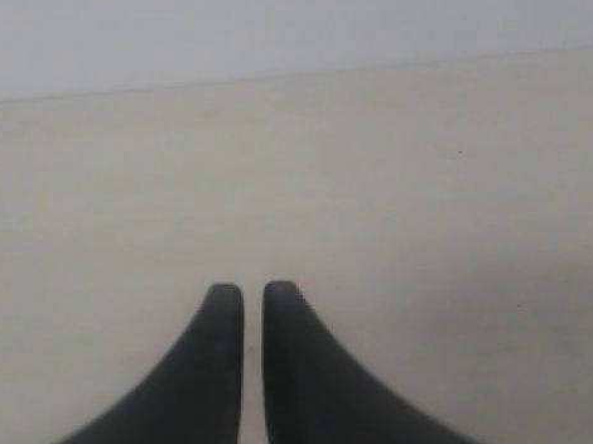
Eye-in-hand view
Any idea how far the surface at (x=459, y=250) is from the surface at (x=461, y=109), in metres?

0.214 metres.

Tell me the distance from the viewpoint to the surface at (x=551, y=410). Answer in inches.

12.6 inches.

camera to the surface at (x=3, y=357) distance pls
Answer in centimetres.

36.5 centimetres.

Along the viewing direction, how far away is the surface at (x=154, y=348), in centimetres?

36.4 centimetres.

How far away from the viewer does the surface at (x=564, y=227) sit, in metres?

0.433 metres.

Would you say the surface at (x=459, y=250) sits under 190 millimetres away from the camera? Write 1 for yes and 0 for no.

0

